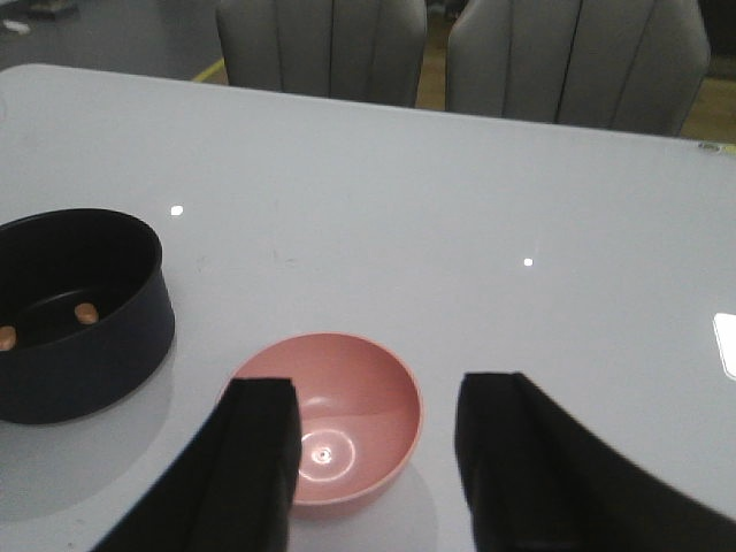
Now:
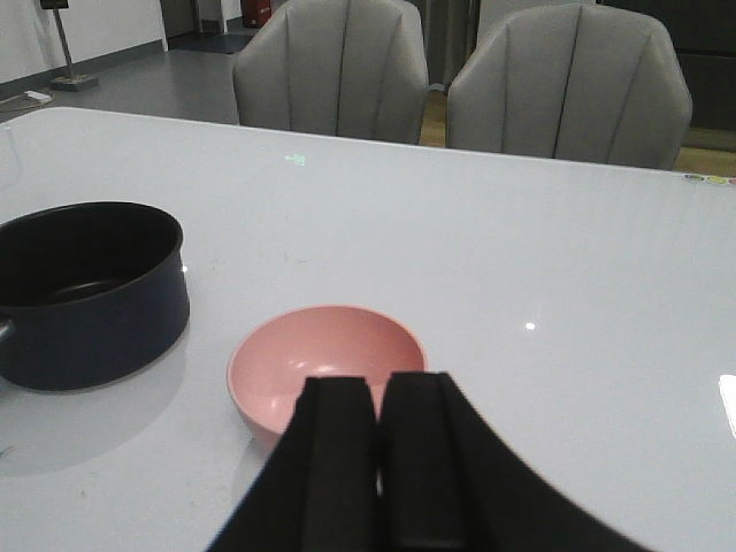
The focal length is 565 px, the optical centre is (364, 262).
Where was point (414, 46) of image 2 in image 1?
out of view
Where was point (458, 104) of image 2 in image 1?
[459, 51]
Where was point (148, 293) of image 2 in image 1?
[128, 325]
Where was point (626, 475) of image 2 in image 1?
hidden
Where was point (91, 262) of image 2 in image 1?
[69, 271]
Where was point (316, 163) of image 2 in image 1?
[307, 133]
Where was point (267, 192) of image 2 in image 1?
[255, 171]
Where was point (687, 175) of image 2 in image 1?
[701, 144]
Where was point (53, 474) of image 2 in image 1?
[40, 522]
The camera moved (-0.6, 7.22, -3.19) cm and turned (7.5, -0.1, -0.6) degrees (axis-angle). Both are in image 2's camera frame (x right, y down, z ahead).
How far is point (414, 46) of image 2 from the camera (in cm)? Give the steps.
Match in image 1: out of view, so can't triangulate
Estimated depth ≈ 128.2 cm
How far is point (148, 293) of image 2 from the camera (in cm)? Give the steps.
Match in image 1: (128, 325)
Lens distortion: small
With the camera's turn undone = (128, 325) rotated by (-7.5, 0.1, 0.6) degrees = (123, 399)
Shift in y = 399 − 293 = 106 px
Pixels from centre = 399 − 262 = 137 px
Depth = (focal length × move down − pixels from centre × move ahead) / shift = (565 × 7.22 − 137 × (-3.19)) / 106 = (4079.3 − (-437.03)) / 106 = 4516.33 / 106 = 42.6 cm
